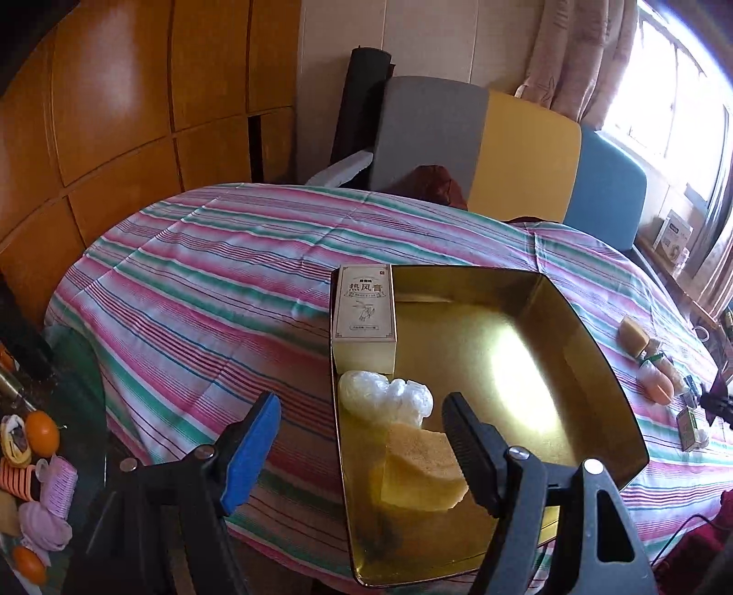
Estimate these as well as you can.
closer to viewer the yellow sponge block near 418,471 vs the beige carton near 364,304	The yellow sponge block
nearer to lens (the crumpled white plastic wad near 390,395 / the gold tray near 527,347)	The crumpled white plastic wad
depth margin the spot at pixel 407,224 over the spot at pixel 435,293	14.7 cm
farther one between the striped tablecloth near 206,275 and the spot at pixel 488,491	The striped tablecloth near 206,275
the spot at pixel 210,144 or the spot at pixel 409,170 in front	The spot at pixel 210,144
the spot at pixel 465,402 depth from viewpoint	10.2 cm
